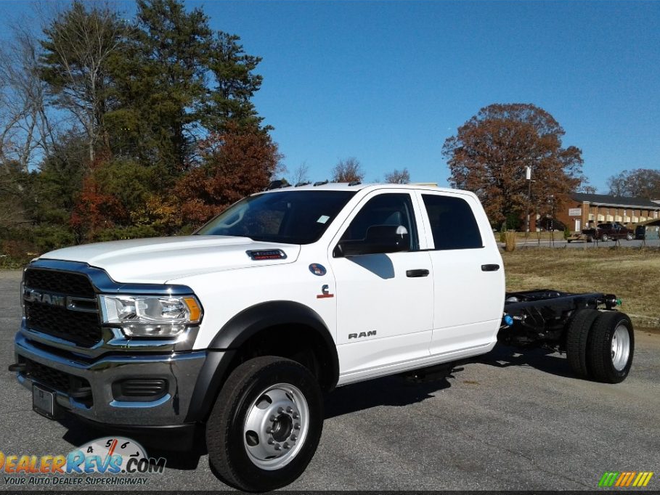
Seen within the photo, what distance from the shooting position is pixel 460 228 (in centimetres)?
576

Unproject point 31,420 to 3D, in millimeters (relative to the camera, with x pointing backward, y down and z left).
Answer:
(-5055, 1454, 2506)

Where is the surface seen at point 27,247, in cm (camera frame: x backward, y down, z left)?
(-2798, 2, 1406)

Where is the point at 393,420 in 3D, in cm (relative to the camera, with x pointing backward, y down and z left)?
(-531, 152, -56)

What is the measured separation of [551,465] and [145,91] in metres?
35.2

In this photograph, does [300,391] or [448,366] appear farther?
[448,366]

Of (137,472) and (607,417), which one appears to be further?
(607,417)

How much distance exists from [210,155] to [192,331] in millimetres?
25537

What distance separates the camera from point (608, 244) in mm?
40514

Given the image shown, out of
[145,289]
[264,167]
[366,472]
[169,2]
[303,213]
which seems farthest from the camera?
[169,2]

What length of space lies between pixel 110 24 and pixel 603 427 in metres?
39.0

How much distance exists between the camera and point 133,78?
118ft

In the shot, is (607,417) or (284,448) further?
(607,417)

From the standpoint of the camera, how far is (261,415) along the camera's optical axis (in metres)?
3.78

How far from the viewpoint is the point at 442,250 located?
5.38 metres

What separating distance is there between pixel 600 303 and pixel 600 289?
30.2ft

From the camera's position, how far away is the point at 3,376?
6.55 metres

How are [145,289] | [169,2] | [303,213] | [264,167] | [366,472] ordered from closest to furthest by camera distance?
[145,289] < [366,472] < [303,213] < [264,167] < [169,2]

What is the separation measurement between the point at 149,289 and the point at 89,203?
27.5 meters

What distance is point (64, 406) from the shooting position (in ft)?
12.1

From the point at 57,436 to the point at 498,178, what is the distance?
6246 centimetres

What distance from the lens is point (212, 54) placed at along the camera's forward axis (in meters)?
38.3

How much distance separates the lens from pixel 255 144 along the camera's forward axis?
2743 cm
